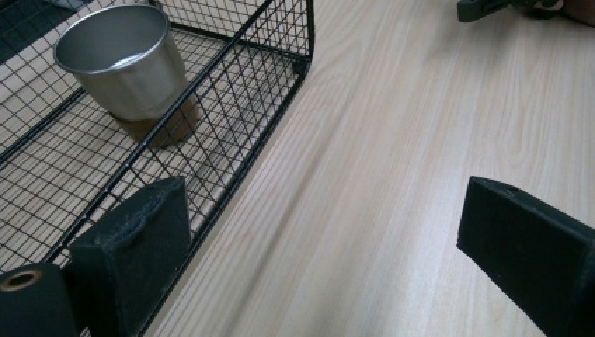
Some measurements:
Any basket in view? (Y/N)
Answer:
Y
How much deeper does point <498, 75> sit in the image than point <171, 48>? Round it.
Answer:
3 inches
